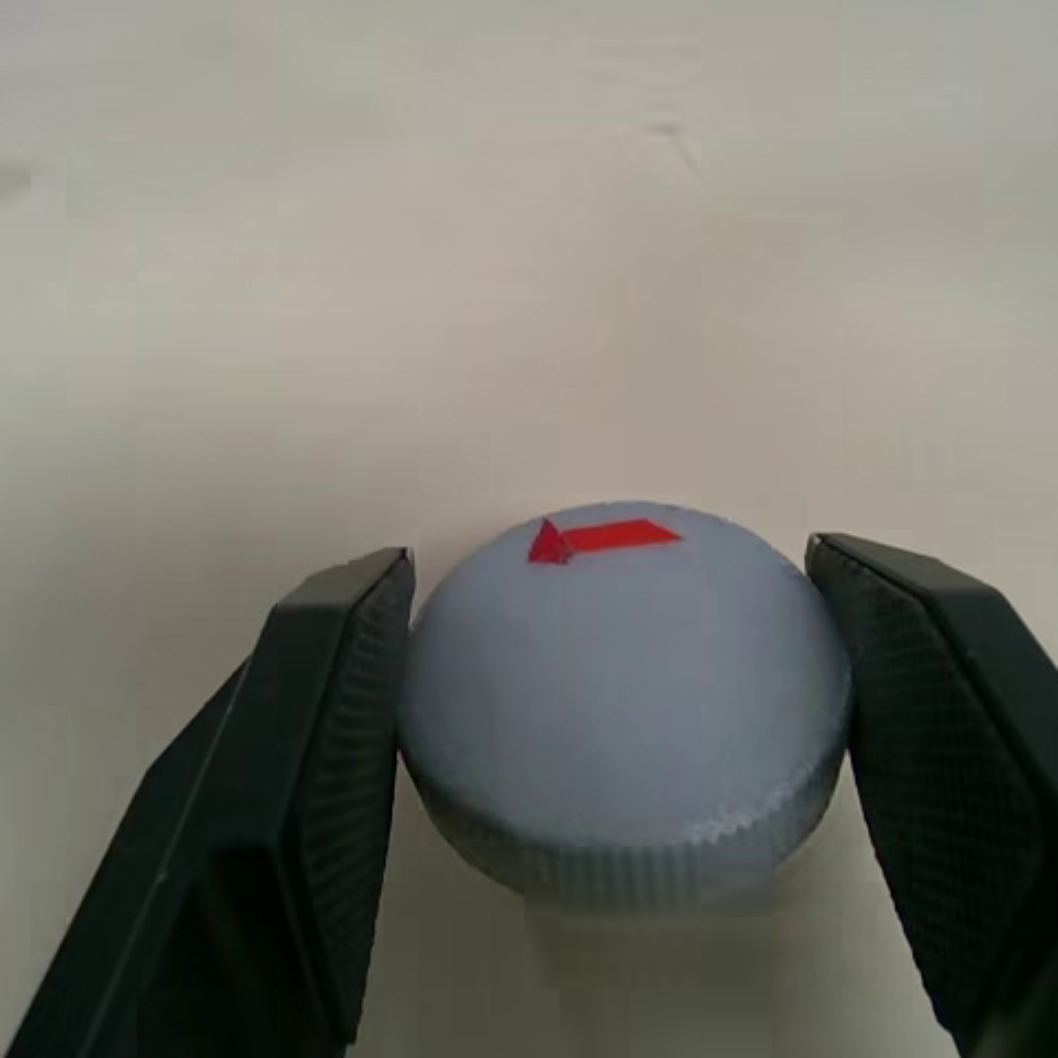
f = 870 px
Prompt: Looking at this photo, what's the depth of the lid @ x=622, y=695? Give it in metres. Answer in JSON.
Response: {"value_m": 0.077}

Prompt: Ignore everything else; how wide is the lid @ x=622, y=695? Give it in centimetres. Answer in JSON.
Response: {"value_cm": 4.3}

